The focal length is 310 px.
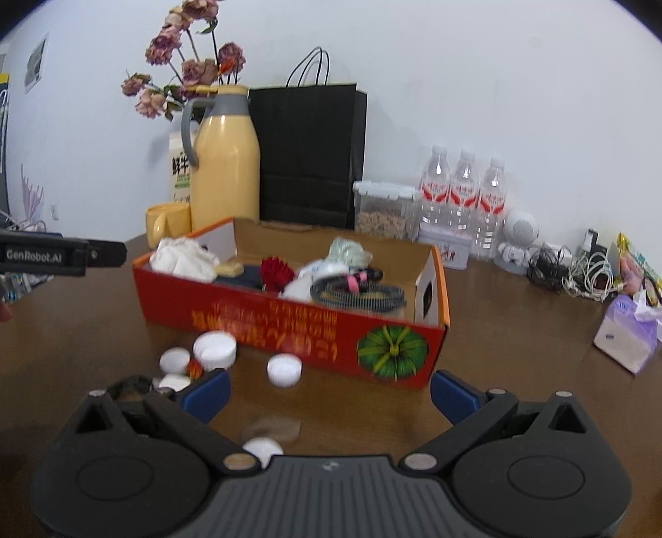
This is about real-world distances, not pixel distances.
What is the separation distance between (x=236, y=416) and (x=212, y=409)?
128mm

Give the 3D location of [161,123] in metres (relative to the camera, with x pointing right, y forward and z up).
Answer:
(-0.538, 0.742, 0.552)

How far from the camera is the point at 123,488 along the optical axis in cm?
3.9

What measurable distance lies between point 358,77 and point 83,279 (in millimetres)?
696

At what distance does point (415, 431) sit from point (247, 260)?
38.4 cm

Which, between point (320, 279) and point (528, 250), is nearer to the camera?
point (320, 279)

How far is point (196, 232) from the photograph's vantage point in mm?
399

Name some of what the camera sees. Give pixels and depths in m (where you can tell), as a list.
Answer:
- coiled black cable [358,290]
- brown table [517,339]: 0.349 m
- red cardboard box [290,319]: 0.261 m

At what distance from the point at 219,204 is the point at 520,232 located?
1.980ft

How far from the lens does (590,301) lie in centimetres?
48.4

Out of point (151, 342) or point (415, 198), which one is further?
point (415, 198)

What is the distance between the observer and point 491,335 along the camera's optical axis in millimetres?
357

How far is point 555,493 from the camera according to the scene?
3.7 centimetres

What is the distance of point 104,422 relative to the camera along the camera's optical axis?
0.065m

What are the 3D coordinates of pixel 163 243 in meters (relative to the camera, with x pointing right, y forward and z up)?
(-0.204, 0.328, 0.067)

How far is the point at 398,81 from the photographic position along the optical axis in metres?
0.544

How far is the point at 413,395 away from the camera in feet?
0.851

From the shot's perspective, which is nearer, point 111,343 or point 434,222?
point 111,343
